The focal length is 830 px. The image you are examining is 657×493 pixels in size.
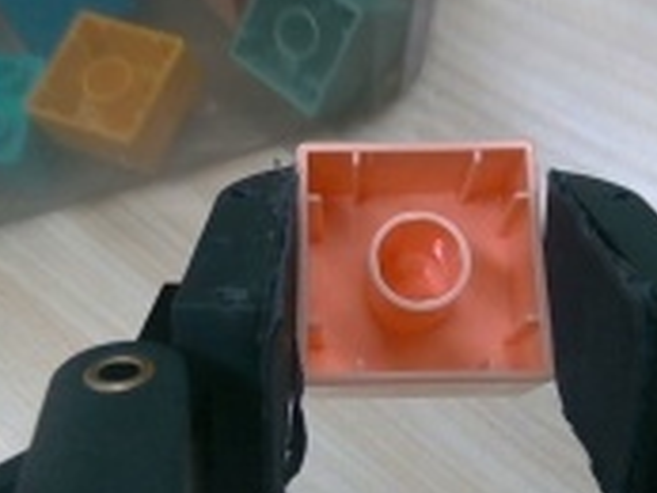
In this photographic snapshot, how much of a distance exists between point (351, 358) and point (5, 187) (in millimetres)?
143

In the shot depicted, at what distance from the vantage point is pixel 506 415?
0.649ft

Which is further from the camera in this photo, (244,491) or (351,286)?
(351,286)

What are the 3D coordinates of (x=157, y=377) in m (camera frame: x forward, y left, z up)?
(0.070, 0.014, -0.011)

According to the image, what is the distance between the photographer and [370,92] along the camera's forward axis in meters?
0.212

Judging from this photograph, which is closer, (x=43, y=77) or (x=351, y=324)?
(x=351, y=324)

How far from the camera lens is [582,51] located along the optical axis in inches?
9.07

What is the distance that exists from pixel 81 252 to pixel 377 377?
15.2cm

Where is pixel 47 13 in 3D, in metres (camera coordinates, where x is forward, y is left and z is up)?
(0.143, 0.049, 0.041)

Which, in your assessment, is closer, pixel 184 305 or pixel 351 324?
pixel 184 305

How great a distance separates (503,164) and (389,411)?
11.3cm

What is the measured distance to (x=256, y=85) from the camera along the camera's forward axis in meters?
0.193

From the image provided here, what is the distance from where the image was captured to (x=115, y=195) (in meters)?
0.229

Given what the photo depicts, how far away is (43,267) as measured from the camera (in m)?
0.224

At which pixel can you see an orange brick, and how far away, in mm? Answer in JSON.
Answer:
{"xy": [423, 274], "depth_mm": 96}

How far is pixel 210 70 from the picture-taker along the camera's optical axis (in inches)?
7.10

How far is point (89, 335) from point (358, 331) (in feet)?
0.450

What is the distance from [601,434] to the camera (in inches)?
3.26
